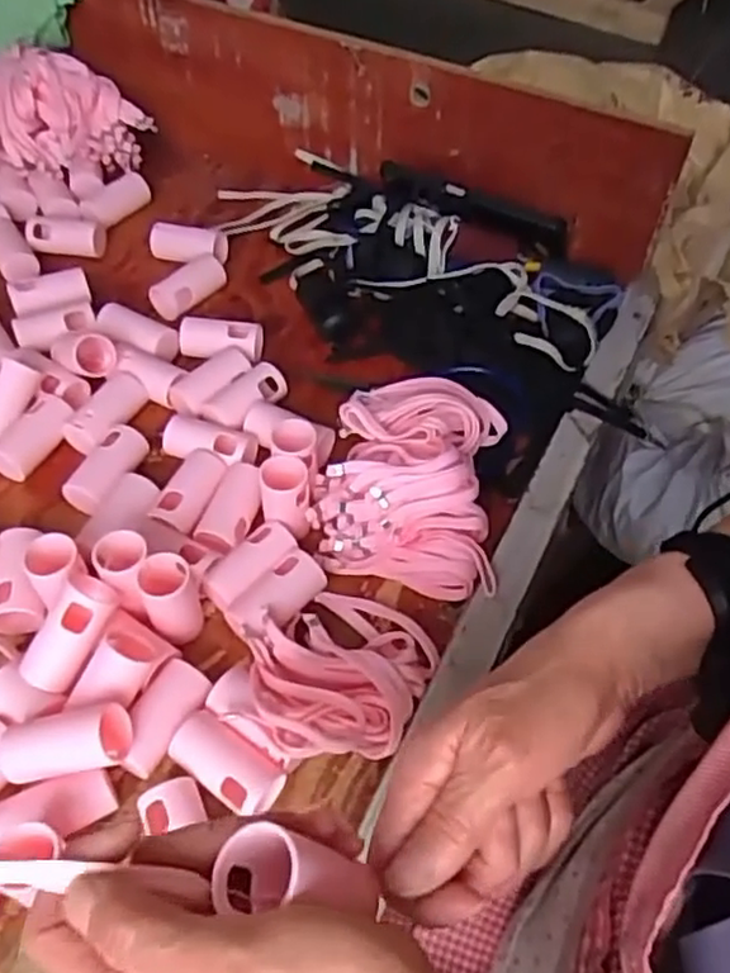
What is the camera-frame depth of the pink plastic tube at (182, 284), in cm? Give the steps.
Opposite edges: (154, 309), (222, 264)
True size parallel to the image plane ≈ 6.9 cm
Apparent size = √((222 − 154)² + (309 − 264)²) = 82 px
Focal length ≈ 800 px
Distance = focal length × true size / apparent size = 800 × 6.9 / 82 = 67.3 cm
